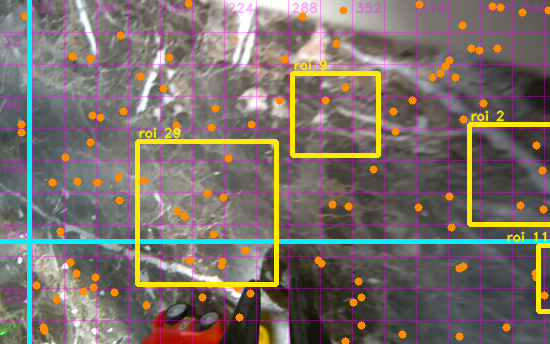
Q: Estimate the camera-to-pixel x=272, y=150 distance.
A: 9.7 cm
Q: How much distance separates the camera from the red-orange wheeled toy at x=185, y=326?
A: 10.7 cm
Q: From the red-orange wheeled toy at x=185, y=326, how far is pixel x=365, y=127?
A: 13.4 cm
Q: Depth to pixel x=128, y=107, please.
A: 12.6 cm
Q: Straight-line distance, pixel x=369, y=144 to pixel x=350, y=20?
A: 5.0 cm
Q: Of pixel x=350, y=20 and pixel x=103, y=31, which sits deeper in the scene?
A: pixel x=103, y=31
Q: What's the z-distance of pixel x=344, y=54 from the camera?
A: 8.4 cm
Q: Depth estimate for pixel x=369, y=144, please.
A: 8.4 cm
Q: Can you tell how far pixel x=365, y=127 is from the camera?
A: 8.4 cm
